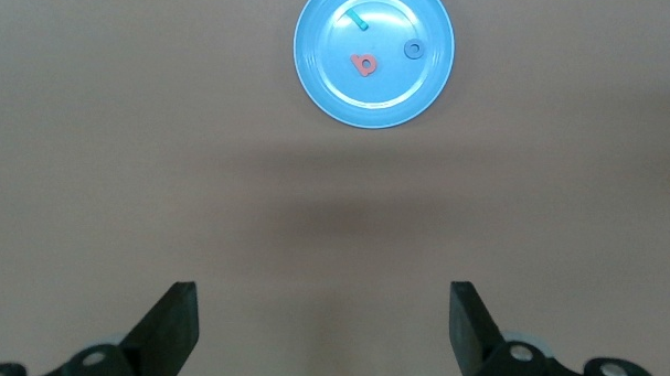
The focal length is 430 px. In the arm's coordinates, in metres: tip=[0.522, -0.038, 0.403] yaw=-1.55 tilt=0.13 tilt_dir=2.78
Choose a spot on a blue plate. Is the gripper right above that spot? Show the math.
Blue plate: pixel (376, 109)
Spot straight below the gripper: (358, 115)
Error right in the picture ≈ 0.024 m
Error up in the picture ≈ 0.005 m
Picture right, in the arm's axes = (cos(yaw), sin(yaw)) = (cos(-1.55), sin(-1.55)) = (0.021, -1.000)
Picture up, in the arm's axes = (-sin(yaw), cos(yaw)) = (1.000, 0.021)
Move = error right × picture right + error up × picture up = 0.024 × (0.021, -1.000) + 0.005 × (1.000, 0.021) = (0.006, -0.024) m
New position = tip + move = (0.522, -0.038) + (0.006, -0.024) = (0.528, -0.062) m
Distance to move = √(0.006² + (-0.024)²) = 0.025 m
Lined up (within 0.02 m)? 0.025 ≥ 0.02, so no
